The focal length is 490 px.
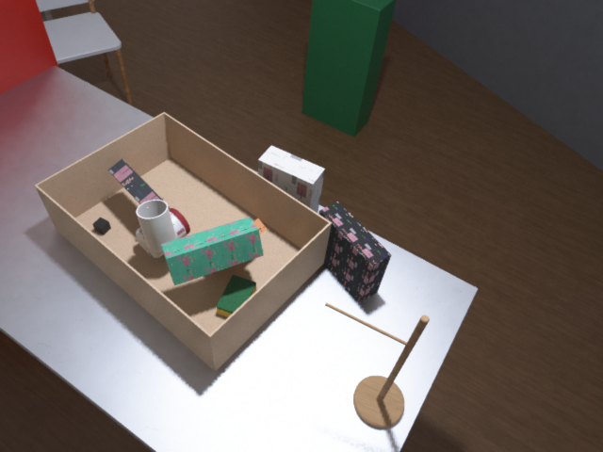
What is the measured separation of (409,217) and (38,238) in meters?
1.90

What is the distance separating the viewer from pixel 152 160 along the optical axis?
56.90 inches

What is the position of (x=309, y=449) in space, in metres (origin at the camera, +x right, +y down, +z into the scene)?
(0.016, 0.460, 0.999)

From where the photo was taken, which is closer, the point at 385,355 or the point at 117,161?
the point at 385,355

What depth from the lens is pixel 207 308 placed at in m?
1.18

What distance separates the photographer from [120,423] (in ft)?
3.29

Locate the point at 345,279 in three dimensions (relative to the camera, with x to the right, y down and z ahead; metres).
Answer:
(0.112, 0.136, 1.239)

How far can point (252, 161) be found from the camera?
2.86m

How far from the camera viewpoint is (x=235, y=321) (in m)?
1.02

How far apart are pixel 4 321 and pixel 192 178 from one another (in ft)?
2.00

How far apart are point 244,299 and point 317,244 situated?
22.0 centimetres

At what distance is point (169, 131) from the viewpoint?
142.0cm

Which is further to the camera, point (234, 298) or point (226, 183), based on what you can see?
point (226, 183)

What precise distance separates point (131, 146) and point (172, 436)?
0.77m

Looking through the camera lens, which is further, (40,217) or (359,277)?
(40,217)

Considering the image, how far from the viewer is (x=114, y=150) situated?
1.30 m

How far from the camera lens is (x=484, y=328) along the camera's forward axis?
7.453ft

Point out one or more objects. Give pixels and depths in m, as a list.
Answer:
- box (212, 250): 1.073 m
- sponge (235, 295): 1.174 m
- cube (102, 226): 1.279 m
